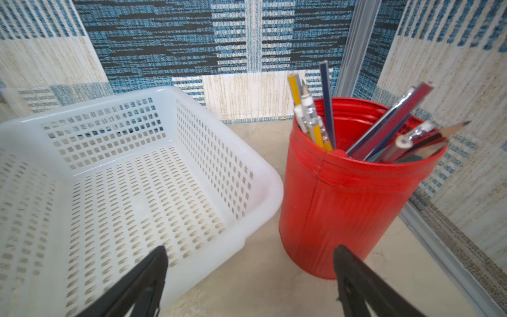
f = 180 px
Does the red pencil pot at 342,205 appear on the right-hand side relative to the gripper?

Yep

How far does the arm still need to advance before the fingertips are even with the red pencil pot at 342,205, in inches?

About 1.7in

